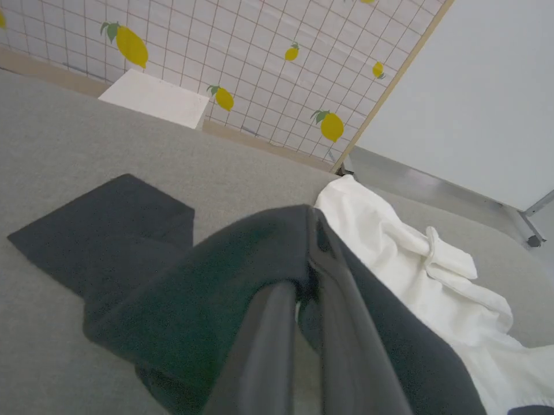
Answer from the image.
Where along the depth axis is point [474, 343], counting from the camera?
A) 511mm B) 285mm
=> B) 285mm
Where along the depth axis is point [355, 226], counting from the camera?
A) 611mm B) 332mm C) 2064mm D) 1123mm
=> B) 332mm
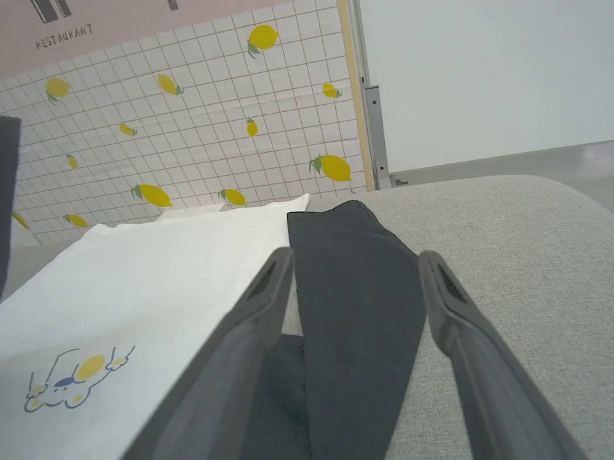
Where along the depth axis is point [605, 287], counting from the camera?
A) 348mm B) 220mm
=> B) 220mm
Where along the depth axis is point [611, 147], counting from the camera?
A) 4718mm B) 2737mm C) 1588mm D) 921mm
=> D) 921mm
